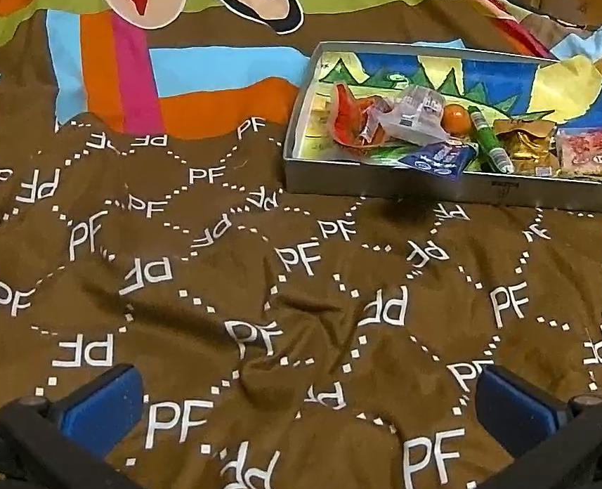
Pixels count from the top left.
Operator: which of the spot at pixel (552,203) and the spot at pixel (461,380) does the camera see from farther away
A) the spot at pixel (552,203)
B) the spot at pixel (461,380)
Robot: A
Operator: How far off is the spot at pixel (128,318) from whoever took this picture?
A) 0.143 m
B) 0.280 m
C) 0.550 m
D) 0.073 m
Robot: B
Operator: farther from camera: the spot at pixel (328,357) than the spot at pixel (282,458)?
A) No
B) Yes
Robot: B
